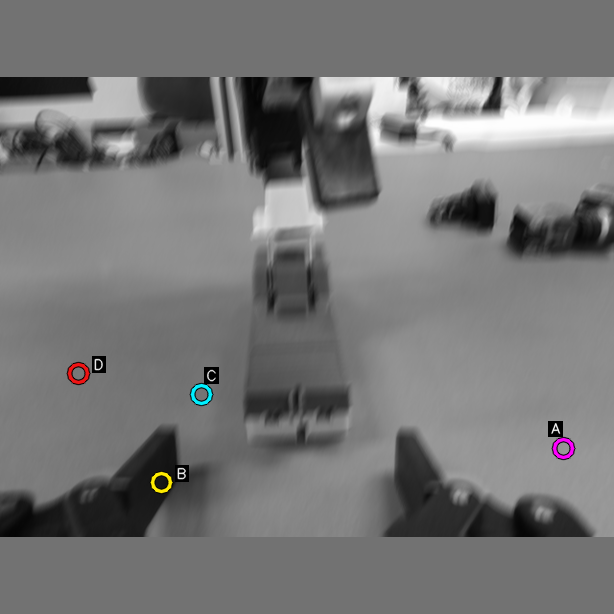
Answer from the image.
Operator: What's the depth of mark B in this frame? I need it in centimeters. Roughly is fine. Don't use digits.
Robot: thirteen centimetres
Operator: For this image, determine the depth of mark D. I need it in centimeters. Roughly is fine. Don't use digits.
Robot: twenty centimetres
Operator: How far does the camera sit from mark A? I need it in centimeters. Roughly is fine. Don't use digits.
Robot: fifteen centimetres
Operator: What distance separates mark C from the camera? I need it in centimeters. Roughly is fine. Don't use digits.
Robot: nineteen centimetres
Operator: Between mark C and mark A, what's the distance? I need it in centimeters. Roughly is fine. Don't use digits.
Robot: sixteen centimetres
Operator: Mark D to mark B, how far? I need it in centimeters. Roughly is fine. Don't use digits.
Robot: ten centimetres
